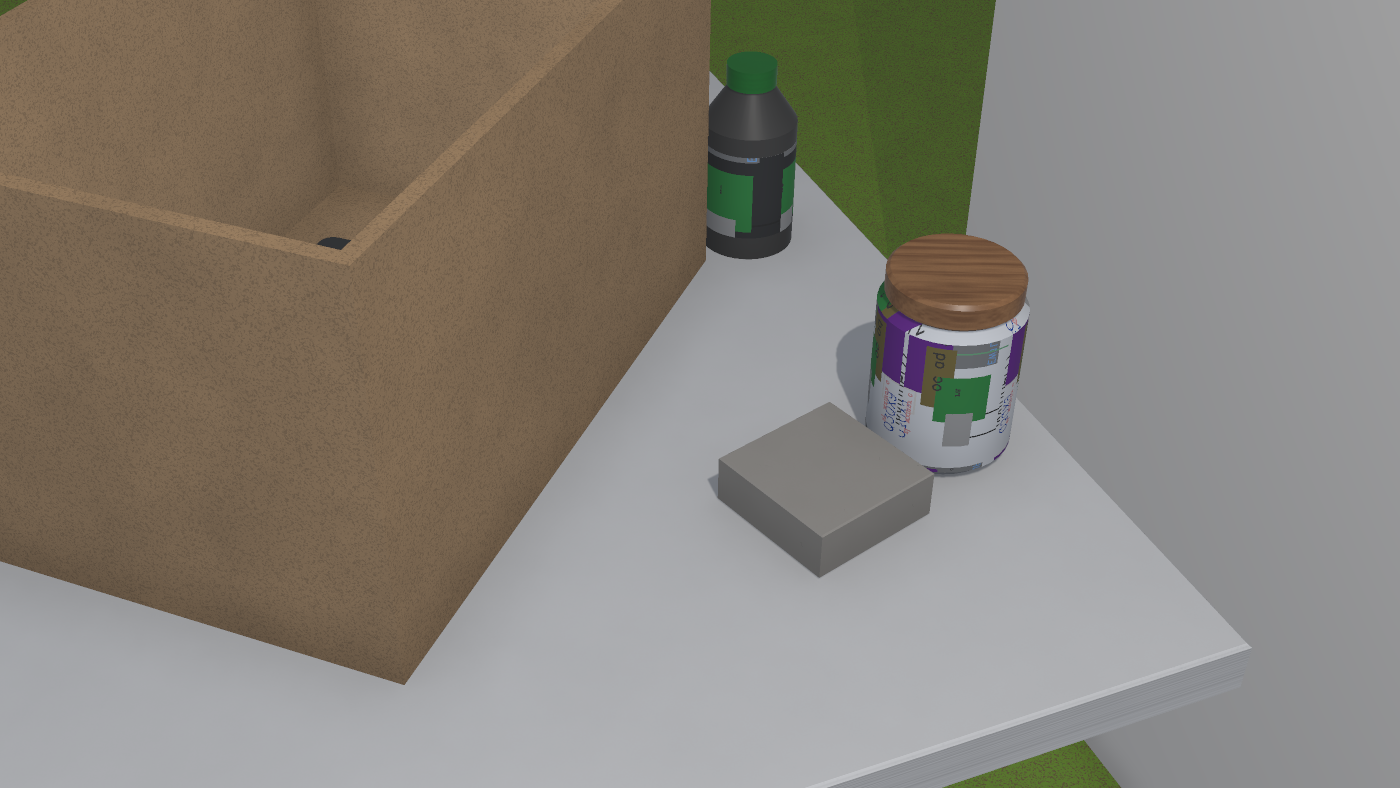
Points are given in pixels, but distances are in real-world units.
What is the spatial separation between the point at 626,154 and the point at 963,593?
27.8 cm

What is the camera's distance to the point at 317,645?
748 millimetres

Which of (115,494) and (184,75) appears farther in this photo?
(184,75)

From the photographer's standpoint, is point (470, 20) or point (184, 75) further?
point (470, 20)

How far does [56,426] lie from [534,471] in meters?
0.23

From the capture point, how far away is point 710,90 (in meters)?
1.21

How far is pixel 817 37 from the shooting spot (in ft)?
8.98

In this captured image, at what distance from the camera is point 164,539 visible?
0.74 metres

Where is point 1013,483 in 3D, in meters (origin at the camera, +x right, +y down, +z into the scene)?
(0.161, 0.046, 0.860)

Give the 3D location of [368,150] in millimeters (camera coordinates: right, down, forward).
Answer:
(-211, -155, 1063)

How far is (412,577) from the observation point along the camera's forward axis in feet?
2.38

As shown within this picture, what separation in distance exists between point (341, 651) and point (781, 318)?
0.35 metres

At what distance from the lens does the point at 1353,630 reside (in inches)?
45.19

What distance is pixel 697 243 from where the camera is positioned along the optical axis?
1003 mm

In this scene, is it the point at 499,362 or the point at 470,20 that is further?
the point at 470,20

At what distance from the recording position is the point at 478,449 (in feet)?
2.50

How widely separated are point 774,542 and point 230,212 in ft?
1.29
